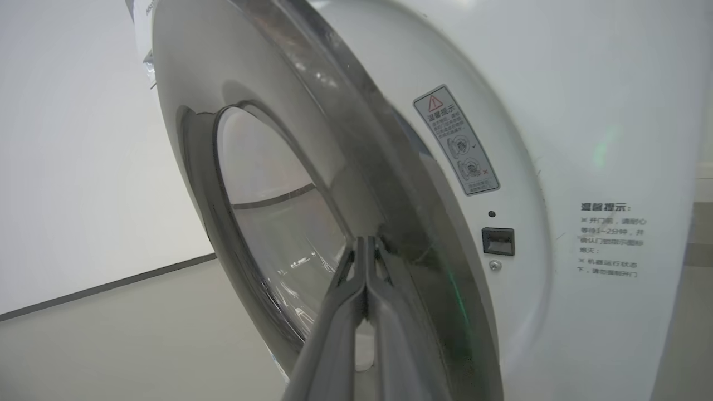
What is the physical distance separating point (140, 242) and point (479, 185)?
5.154 feet

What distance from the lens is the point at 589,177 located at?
14.6 cm

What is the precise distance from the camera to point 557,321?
18.9cm

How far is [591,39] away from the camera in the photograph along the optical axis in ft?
0.410

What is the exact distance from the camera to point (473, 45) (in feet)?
0.519

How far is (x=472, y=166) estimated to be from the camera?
7.81 inches

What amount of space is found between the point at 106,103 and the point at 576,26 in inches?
61.71

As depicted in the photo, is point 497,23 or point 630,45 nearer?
point 630,45

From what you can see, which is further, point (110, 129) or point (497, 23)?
point (110, 129)

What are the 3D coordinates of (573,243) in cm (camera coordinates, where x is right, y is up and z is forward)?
(13.1, -2.6, 16.2)

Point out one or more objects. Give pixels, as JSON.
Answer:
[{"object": "door", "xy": [184, 145]}]

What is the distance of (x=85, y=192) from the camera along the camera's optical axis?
1.169 m

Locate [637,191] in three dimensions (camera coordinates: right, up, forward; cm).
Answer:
(14.5, 0.4, 13.5)

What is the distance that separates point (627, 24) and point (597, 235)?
10.7 centimetres

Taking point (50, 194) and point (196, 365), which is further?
point (50, 194)

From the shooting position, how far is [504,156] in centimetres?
18.1

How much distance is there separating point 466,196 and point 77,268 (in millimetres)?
1750

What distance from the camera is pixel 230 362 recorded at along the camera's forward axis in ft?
2.593
